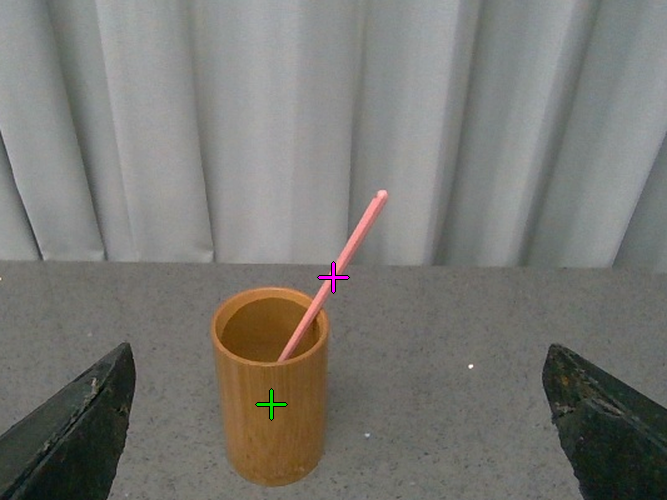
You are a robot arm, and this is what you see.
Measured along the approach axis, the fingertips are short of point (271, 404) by 158 mm.
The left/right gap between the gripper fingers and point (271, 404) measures 19 mm to the left.
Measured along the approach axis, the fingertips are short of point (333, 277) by 210 mm.
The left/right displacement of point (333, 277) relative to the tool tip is 22 mm to the right.
